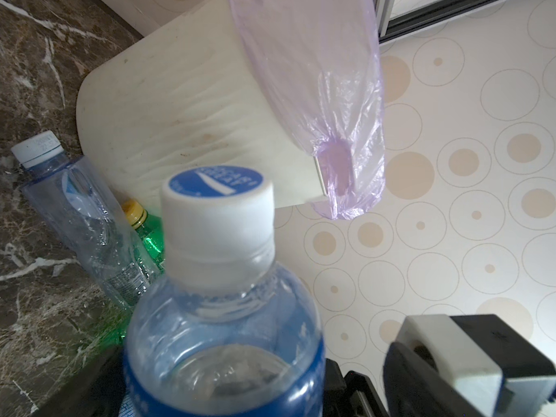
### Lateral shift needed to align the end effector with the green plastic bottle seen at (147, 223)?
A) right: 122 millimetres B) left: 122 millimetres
B) left: 122 millimetres

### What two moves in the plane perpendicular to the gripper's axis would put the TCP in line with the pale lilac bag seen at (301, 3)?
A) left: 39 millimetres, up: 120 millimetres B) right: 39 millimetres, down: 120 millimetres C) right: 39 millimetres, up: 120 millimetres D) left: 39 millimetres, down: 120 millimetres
C) right: 39 millimetres, up: 120 millimetres

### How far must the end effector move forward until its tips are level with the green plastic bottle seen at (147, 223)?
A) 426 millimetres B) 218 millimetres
B) 218 millimetres

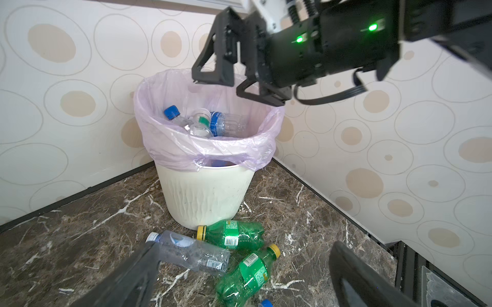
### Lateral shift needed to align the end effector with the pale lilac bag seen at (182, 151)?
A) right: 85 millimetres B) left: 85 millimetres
B) left: 85 millimetres

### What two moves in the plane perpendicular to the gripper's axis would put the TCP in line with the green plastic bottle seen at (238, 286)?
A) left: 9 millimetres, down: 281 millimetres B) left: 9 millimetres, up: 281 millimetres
A) left: 9 millimetres, down: 281 millimetres

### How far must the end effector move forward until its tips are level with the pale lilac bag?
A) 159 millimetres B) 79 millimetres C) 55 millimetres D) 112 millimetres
A) 159 millimetres

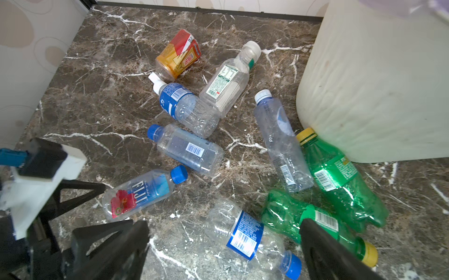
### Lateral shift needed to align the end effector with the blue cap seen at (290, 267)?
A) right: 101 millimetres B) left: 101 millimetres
A) right: 101 millimetres

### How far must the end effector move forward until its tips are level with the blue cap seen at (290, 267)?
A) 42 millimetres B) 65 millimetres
B) 65 millimetres

